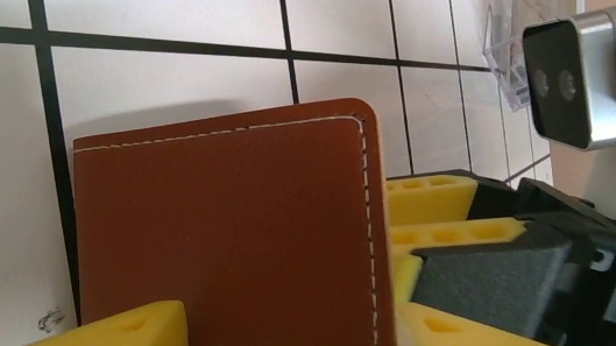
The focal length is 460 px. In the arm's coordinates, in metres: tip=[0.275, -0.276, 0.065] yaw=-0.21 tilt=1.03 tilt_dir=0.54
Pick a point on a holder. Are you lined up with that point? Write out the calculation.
Holder: at (526, 1)
Going straight down, the gripper lands at: (286, 323)
Offset right in the picture ~ 0.344 m
Offset up in the picture ~ 0.215 m
Picture right, in the arm's axes = (cos(yaw), sin(yaw)) = (cos(-0.21), sin(-0.21)) = (0.978, -0.208)
Picture up, in the arm's axes = (-sin(yaw), cos(yaw)) = (0.208, 0.978)
Move = offset right * picture right + offset up * picture up = 0.344 * (0.978, -0.208) + 0.215 * (0.208, 0.978) = (0.381, 0.139) m
New position = tip + move = (0.275, -0.276) + (0.381, 0.139) = (0.656, -0.137) m
Distance to move = sqrt(0.381**2 + 0.139**2) = 0.406 m
Lined up (within 0.02 m)? 0.406 >= 0.02, so no
